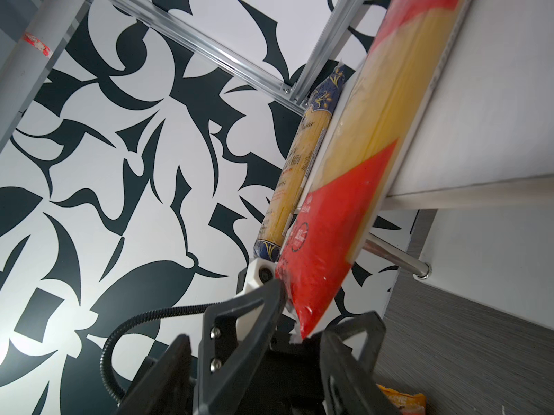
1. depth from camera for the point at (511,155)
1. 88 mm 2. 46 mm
1
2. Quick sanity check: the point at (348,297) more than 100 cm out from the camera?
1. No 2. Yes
1
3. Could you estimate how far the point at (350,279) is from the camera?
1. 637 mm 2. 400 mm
1
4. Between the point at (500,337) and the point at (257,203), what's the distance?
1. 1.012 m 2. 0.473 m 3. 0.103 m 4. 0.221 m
2
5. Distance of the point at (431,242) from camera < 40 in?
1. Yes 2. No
1
